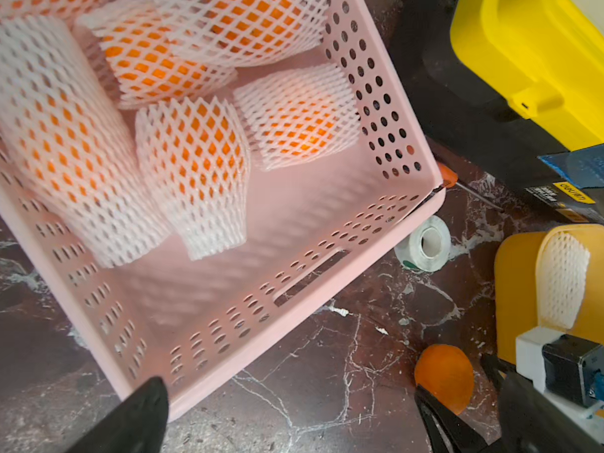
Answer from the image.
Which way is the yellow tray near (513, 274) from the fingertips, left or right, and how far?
From here, 20.5 centimeters to the right.
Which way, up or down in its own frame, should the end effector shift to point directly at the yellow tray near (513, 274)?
The gripper should go down.
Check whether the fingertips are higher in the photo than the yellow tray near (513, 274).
No.
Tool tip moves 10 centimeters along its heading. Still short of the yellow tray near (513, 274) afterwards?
yes
